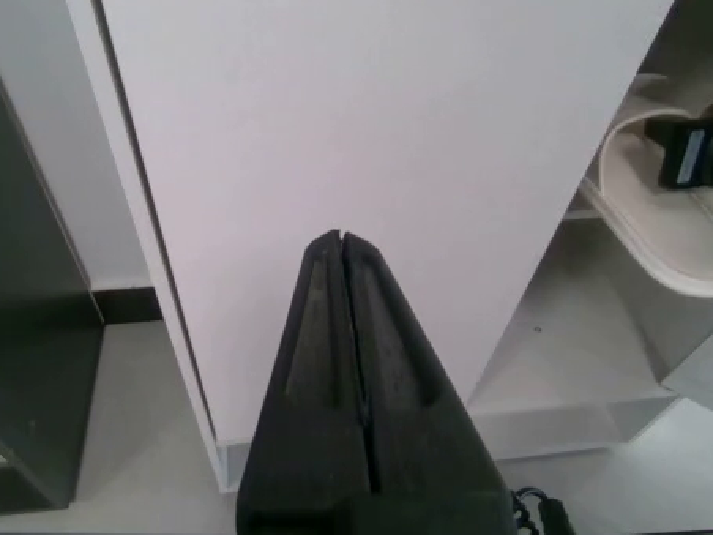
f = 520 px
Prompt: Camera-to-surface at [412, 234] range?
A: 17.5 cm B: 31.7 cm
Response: B: 31.7 cm

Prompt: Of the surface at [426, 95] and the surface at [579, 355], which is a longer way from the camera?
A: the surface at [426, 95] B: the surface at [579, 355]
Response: B: the surface at [579, 355]

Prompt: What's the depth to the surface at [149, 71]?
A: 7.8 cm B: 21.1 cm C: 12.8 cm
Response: B: 21.1 cm

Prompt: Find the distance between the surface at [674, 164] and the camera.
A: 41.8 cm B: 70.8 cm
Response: A: 41.8 cm

